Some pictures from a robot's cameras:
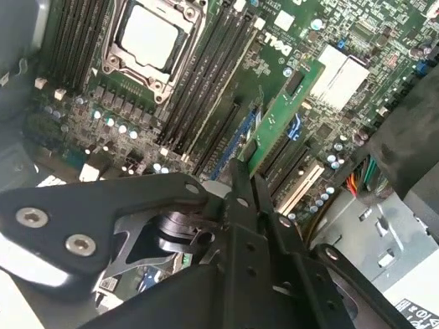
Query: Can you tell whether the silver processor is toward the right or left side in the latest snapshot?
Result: Left
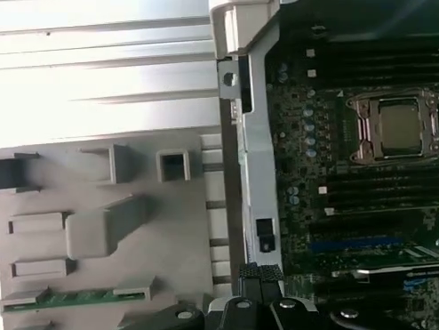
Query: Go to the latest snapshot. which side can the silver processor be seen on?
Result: Right
